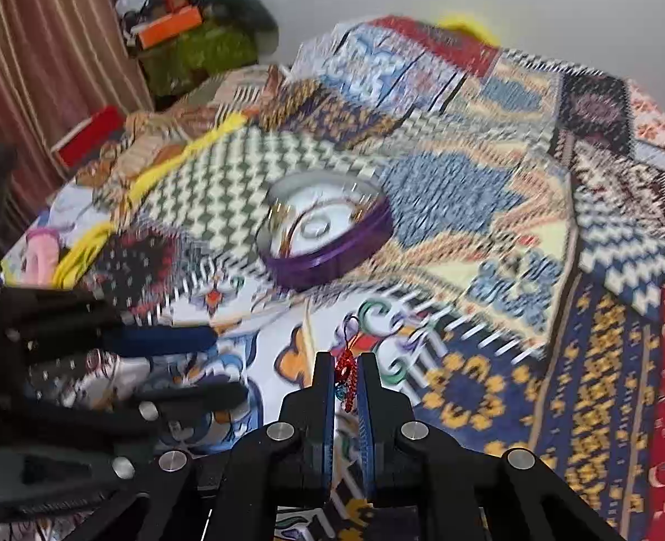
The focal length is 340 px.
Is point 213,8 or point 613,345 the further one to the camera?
point 213,8

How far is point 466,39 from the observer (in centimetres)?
57.5

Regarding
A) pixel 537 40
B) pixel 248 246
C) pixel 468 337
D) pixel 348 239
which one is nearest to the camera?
pixel 468 337

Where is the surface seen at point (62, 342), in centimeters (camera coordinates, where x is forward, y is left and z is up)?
(12.1, 12.6, -3.2)

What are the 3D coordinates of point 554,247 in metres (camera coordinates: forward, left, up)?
(0.188, -0.142, 0.015)

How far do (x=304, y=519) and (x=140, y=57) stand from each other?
1.876 meters

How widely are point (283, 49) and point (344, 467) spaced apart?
5.972 ft

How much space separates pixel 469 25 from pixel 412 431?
1420 mm

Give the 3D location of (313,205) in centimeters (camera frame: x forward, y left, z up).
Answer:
(26.9, 1.5, 5.1)

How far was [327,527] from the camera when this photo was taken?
11.1 cm

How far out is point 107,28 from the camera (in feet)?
3.712

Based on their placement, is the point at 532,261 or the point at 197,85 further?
the point at 197,85

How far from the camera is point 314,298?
221mm

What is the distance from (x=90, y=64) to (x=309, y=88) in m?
1.597

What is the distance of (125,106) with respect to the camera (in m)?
1.425

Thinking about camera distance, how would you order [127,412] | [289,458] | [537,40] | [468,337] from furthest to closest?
[537,40], [468,337], [127,412], [289,458]

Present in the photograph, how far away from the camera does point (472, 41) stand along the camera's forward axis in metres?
0.577

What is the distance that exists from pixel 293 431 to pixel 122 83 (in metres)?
1.950

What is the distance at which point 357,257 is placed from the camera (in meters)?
0.243

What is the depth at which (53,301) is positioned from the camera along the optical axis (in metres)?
0.134

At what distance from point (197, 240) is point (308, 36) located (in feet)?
4.974

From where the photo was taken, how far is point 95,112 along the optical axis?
4.357 feet
